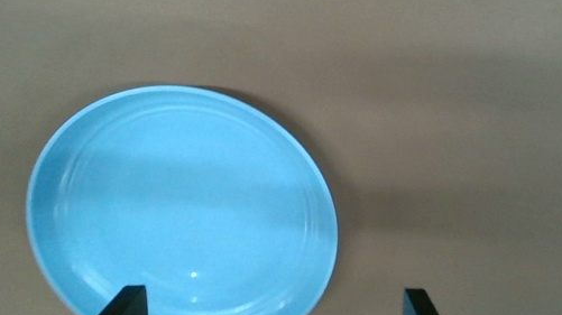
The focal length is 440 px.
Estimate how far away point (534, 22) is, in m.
0.259
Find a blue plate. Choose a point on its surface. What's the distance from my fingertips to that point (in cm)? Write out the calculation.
Where the fingertips would meet: pixel (279, 298), depth ≈ 16.4 cm
Blue plate: pixel (174, 190), depth ≈ 28.9 cm
Ahead = object depth - fingertip depth = 28.9 - 16.4 = 12.5 cm
Right of the fingertips ≈ -7.8 cm
Down from the fingertips ≈ -2.7 cm
Straight-line distance = √(ahead² + right² + down²) = √(12.5² + (-7.8)² + (-2.7)²) = 15.0 cm
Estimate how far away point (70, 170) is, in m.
0.280
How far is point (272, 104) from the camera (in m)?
0.275
